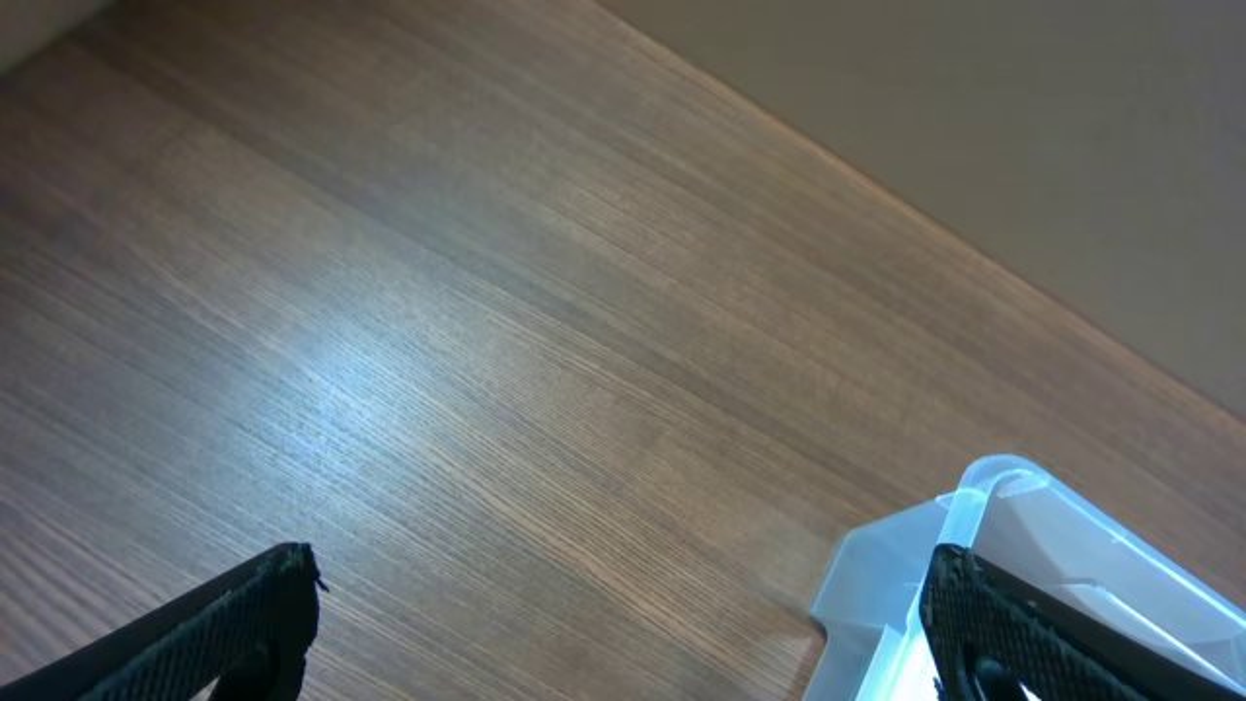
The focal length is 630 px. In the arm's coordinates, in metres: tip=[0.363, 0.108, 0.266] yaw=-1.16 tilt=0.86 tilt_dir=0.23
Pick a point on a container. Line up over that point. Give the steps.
Container: at (1009, 515)
Spot straight below the gripper: (520, 596)
Error right in the image ≈ 0.229 m
Error up in the image ≈ 0.037 m
Image right, in the arm's axes = (cos(yaw), sin(yaw)) = (cos(-1.16), sin(-1.16)) = (0.399, -0.917)
Image up, in the arm's axes = (-sin(yaw), cos(yaw)) = (0.917, 0.399)
Move = error right × image right + error up × image up = 0.229 × (0.399, -0.917) + 0.037 × (0.917, 0.399) = (0.125, -0.195) m
Target = tip + move = (0.363, 0.108) + (0.125, -0.195) = (0.488, -0.087) m
Length of the move = √(0.125² + (-0.195)²) = 0.232 m
Lined up before moving (within 0.02 m)? 0.232 ≥ 0.02, so no
